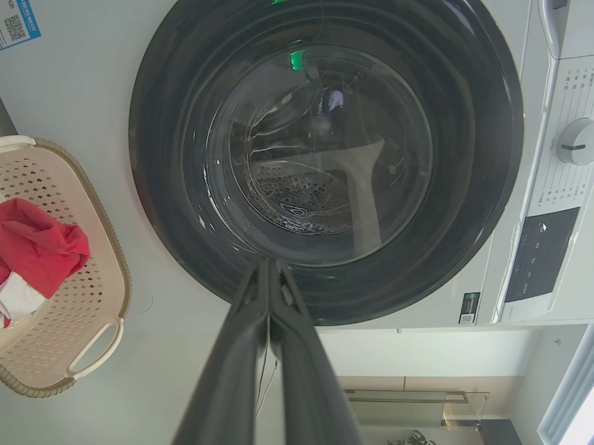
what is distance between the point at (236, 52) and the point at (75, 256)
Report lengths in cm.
I'd say 29.7 cm.
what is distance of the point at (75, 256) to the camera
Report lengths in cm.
About 32.8 cm from the camera.
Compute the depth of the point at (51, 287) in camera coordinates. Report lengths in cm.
Somewhere near 32.8 cm.
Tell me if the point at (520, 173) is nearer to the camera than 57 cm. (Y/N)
Y.
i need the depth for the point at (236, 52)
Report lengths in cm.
That's 33.4 cm.
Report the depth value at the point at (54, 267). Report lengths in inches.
Roughly 12.3 in from the viewpoint.
